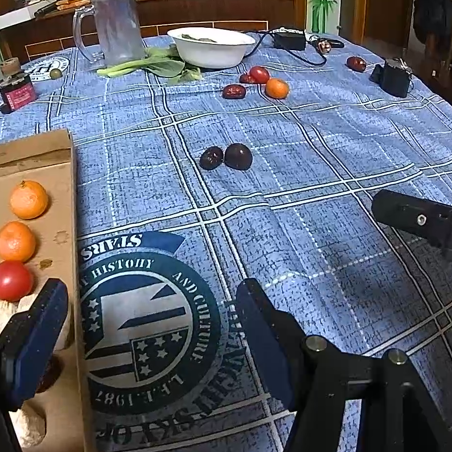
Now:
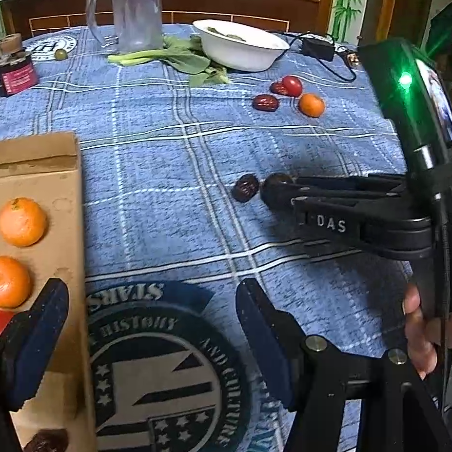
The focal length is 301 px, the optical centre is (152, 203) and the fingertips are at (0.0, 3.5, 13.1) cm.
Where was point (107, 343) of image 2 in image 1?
[97, 282]
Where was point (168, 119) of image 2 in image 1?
[148, 115]
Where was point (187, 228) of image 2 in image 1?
[162, 193]
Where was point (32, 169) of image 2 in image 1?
[35, 164]
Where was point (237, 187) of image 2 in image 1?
[203, 157]
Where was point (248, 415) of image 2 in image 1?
[218, 334]
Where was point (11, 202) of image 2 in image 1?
[19, 184]
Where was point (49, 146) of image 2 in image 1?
[49, 142]
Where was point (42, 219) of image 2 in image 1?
[45, 196]
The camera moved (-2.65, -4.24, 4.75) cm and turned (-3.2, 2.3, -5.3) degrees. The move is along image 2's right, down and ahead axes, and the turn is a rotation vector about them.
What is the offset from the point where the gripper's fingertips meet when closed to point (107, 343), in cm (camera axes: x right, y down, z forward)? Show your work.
In image 1: (97, 282)
Lens distortion: too large to triangulate
Estimated depth ~ 16.6 cm
Right of the camera ~ -2.7 cm
Down from the camera ~ 8.4 cm
From the fingertips = (right, down, depth) - fingertips = (-2.7, 8.4, 16.6) - (0.0, 3.5, 13.1) = (-2.7, 4.9, 3.5) cm
Between the fingers? no
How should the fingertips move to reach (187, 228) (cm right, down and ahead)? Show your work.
In image 1: (162, 193)
Lens distortion: small
With the camera's turn undone = (162, 193) rotated by (3.2, -2.3, 5.3) degrees = (152, 177)
Disparity in y = 177 - 228 = -51 px
Pixels from centre = 177 - 203 = -26 px
Depth = (focal length * move down - pixels from centre * move ahead) / disparity = (301 * (-4.24) - (-26) * 4.75) / (-51) = (-1276.24 - (-123.5)) / (-51) = -1152.74 / (-51) = 22.6 cm
Right of the camera = (x - centre x) * depth / focal length = (187 - 152) * 22.6 / 301 = 2.6 cm
Down from the camera = (y - centre y) * depth / focal length = (228 - 203) * 22.6 / 301 = 1.9 cm
From the fingertips = (right, down, depth) - fingertips = (2.6, 1.9, 22.6) - (0.0, 3.5, 13.1) = (2.6, -1.6, 9.5) cm
Between the fingers? no
